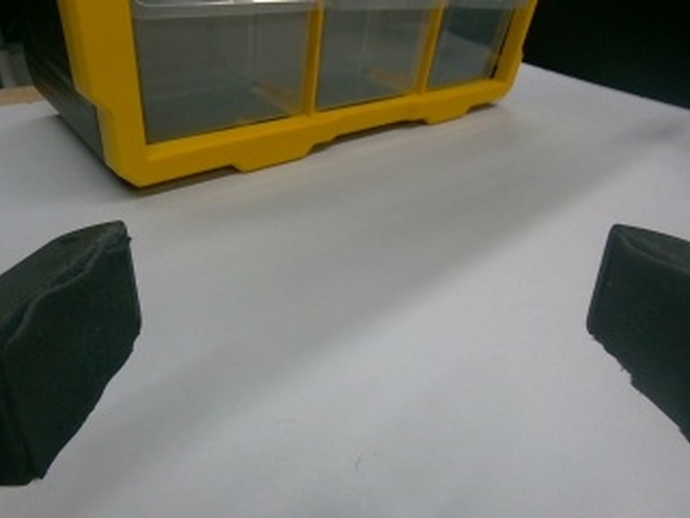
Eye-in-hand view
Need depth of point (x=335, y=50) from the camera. Point (x=335, y=50) sits about 30.9 centimetres away.
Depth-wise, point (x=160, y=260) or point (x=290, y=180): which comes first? Should be point (x=160, y=260).
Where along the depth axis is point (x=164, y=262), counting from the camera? Close to 21.6 centimetres.
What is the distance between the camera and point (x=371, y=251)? That's 24.5 centimetres.
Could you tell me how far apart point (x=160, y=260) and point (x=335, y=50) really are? 18.5 centimetres or so.
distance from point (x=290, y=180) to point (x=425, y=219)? They're about 8.9 centimetres apart.
